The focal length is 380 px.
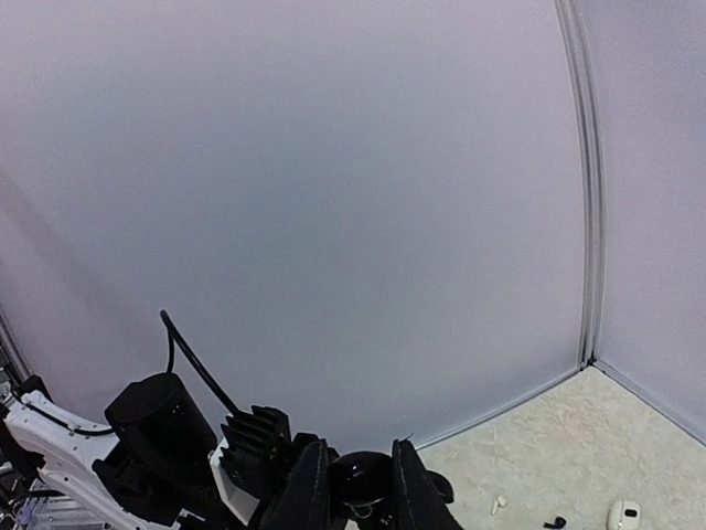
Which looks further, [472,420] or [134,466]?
[472,420]

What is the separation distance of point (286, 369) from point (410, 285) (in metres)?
0.22

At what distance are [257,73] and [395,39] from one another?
19.0cm

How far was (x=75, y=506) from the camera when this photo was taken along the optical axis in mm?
514

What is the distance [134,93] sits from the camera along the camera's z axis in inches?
15.18

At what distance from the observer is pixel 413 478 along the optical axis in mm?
72

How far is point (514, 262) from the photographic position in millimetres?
589

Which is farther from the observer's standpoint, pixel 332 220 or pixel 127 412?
pixel 332 220

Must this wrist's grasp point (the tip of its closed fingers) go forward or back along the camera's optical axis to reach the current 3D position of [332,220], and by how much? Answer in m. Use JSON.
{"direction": "forward", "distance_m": 0.400}

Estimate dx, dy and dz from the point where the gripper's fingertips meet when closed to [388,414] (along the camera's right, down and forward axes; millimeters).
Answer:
(57, 204, 512)

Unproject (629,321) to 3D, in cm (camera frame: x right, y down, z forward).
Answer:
(51.8, 11.0, 57.4)

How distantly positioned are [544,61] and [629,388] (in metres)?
0.61

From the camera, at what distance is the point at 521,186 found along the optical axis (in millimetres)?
554

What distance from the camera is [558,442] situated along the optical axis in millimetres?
511

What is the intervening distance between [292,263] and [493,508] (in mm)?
454

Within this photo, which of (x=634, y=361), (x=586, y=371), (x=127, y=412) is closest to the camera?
(x=127, y=412)

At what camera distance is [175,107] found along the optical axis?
1.330 feet

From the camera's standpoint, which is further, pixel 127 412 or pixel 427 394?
pixel 427 394

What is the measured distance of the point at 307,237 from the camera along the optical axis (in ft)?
1.61

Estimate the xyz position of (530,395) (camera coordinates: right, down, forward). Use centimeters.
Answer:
(34.2, 25.7, 64.9)

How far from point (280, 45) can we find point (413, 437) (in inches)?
26.11

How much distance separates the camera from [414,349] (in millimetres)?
581

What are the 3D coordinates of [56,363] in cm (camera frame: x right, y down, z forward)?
(-46.4, 15.6, 44.6)

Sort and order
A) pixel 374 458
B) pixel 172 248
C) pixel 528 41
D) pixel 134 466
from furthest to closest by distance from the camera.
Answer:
pixel 528 41, pixel 172 248, pixel 134 466, pixel 374 458

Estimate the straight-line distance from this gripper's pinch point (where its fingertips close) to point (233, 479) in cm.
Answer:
10.5

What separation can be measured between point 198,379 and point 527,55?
713 millimetres

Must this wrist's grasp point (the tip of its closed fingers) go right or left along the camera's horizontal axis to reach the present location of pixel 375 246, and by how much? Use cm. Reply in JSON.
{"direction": "right", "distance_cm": 2.8}
